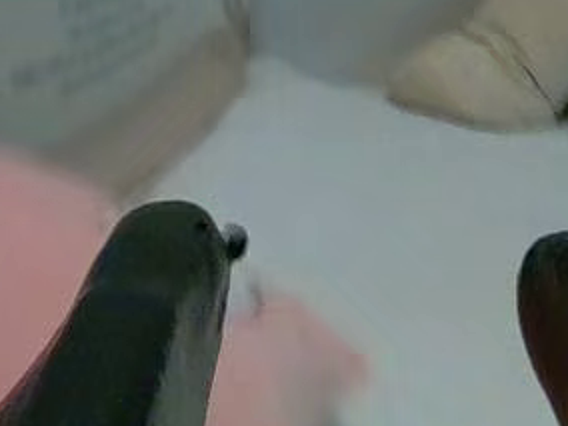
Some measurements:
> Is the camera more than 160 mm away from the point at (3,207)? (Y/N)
Y.
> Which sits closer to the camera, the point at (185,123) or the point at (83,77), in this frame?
When the point at (185,123) and the point at (83,77) are compared by distance to the camera, the closer is the point at (83,77).
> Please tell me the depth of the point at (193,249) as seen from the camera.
The distance from the camera to the point at (193,249) is 90 mm.
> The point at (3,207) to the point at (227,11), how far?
The estimated distance from the point at (227,11) to the point at (3,207) is 890 mm.
